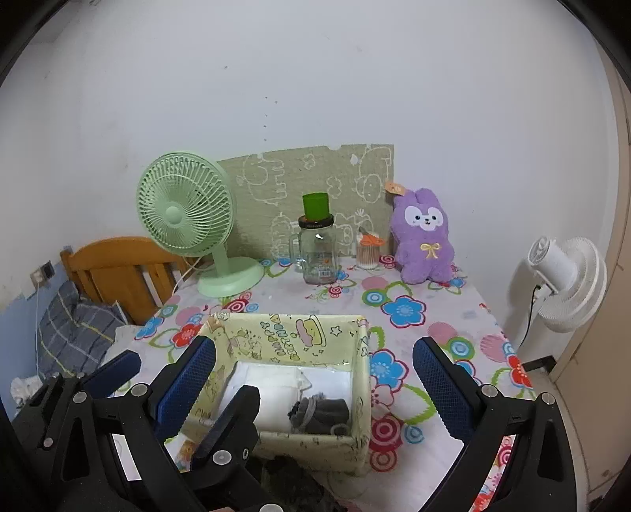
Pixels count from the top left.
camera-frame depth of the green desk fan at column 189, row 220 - 38.7 centimetres
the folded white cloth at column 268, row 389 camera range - 25.8 centimetres
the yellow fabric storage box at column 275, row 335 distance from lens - 29.0 centimetres
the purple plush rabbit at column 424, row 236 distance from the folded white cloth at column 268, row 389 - 40.8 centimetres
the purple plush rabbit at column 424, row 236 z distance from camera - 46.4 centimetres
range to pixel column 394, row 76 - 40.6 centimetres
